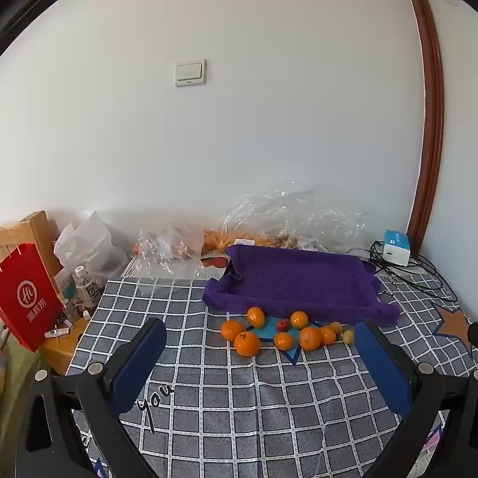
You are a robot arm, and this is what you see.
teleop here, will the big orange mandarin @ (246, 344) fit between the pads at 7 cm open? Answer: yep
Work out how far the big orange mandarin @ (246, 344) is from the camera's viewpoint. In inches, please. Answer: 13 in
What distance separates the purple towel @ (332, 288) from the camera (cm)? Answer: 50 cm
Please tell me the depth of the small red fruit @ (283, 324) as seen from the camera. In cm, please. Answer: 39 cm
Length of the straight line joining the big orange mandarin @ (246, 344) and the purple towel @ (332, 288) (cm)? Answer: 26 cm
